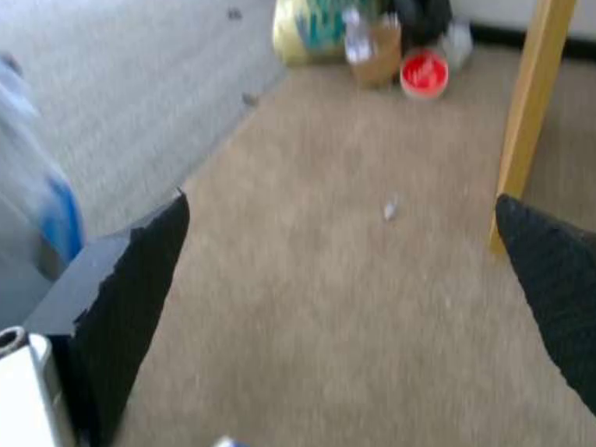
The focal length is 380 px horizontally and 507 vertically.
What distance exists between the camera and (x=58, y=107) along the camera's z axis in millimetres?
965

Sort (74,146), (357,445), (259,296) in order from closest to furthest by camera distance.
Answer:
1. (357,445)
2. (259,296)
3. (74,146)

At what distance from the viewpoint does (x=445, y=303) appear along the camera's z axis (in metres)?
0.521

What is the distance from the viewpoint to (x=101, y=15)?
54.23 inches

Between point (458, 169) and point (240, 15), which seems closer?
point (458, 169)

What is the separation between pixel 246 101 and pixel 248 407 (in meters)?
0.608

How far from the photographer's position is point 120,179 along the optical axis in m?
0.774

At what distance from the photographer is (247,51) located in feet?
3.624

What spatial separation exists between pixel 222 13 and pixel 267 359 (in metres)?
1.087

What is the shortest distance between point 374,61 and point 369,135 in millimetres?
170

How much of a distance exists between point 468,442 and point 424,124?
0.517 metres

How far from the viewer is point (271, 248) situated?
61.5 centimetres

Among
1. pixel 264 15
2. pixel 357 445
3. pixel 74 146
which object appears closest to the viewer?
pixel 357 445

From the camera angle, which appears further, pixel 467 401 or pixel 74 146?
pixel 74 146

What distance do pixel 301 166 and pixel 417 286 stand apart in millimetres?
299

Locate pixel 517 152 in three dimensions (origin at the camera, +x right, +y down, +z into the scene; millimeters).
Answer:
(288, -70, 478)

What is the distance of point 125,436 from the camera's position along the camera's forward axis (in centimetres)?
46.5

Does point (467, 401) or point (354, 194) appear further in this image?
point (354, 194)

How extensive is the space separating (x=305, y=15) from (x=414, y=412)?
759 mm

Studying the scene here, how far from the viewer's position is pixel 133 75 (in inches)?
41.55

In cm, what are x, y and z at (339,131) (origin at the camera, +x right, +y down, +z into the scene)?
(8.9, -14.7, 80.0)

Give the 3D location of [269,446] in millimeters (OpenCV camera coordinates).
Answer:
(-31, 190, 434)

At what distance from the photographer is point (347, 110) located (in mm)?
850
